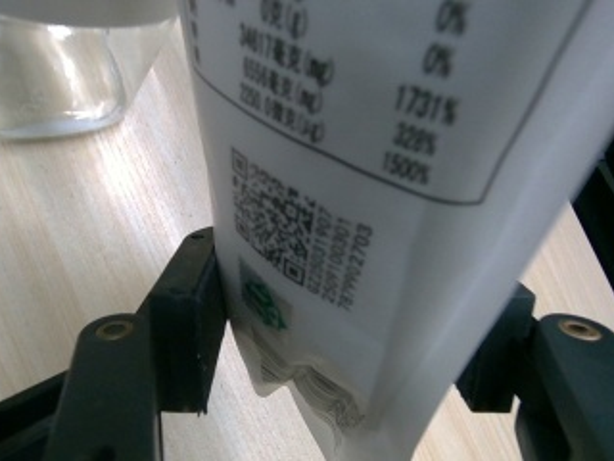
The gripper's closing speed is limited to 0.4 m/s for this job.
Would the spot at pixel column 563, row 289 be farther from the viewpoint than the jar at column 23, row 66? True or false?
True.
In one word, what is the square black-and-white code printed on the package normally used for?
Scanning
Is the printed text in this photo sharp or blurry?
The printed text looks somewhat blurry, especially towards the top.
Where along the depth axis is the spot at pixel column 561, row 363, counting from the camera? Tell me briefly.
Around 6.2cm.
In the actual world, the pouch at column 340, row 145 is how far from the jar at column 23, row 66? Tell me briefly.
Just about 16.9cm.
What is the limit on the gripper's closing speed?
0.4 m/s
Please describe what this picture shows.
A white package with printed text and codes sits between two black gripper fingers above a light wood-grain surface, with a clear container at the upper left.
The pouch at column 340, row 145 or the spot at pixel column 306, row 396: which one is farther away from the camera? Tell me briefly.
Probably the spot at pixel column 306, row 396.
